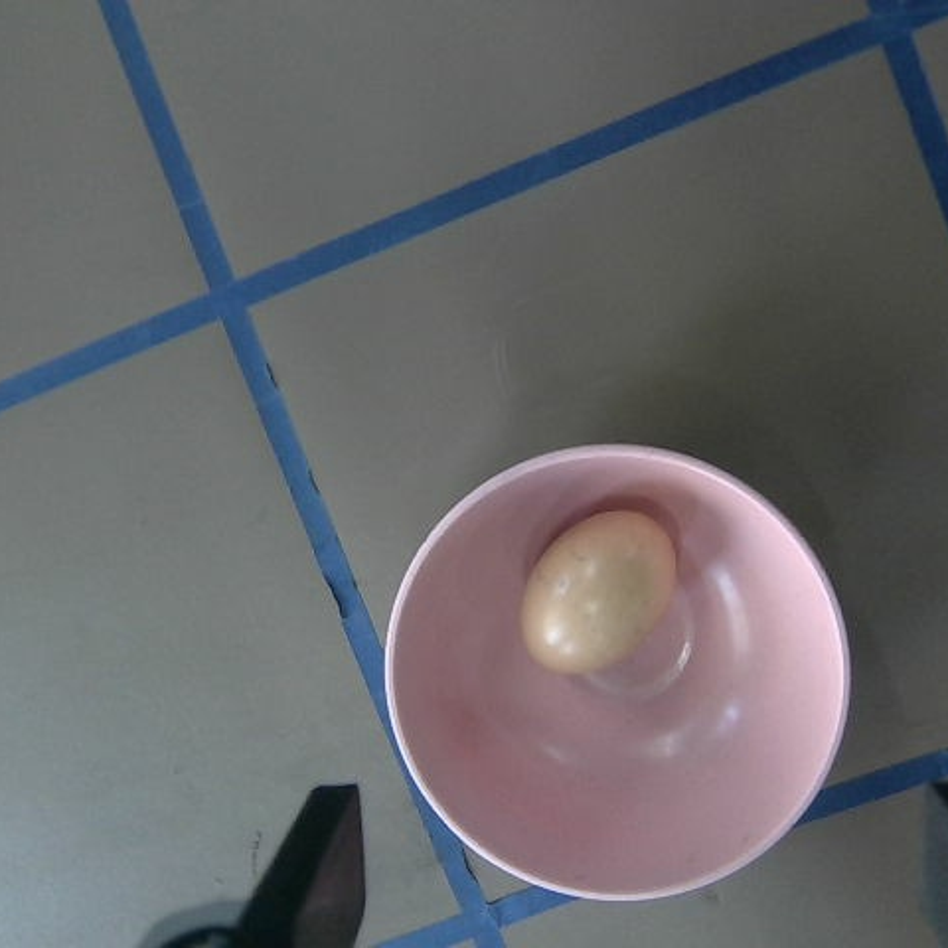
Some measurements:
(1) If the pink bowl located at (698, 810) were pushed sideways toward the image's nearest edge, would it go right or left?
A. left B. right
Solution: B
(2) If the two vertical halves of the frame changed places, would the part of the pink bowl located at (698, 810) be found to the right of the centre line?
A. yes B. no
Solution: B
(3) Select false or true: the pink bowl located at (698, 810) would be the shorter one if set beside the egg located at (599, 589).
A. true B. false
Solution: B
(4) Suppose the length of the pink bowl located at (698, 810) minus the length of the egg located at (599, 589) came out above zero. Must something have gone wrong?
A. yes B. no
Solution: B
